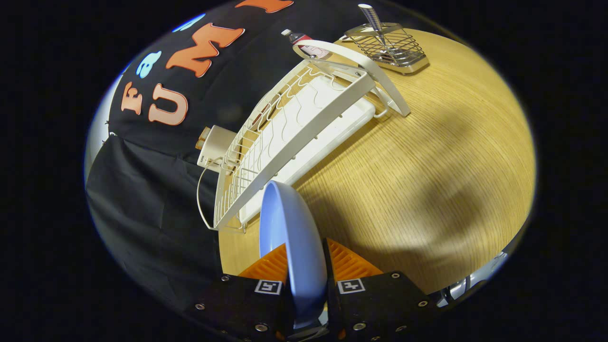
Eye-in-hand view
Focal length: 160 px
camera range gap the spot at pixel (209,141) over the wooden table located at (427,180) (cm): 34.7
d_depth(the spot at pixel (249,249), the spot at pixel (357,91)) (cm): 17.8
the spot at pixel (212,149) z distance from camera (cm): 45.0
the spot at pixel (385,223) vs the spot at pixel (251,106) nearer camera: spot at pixel (385,223)
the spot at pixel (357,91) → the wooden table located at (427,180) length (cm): 9.5
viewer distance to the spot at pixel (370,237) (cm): 11.5
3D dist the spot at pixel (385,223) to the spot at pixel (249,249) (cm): 27.3
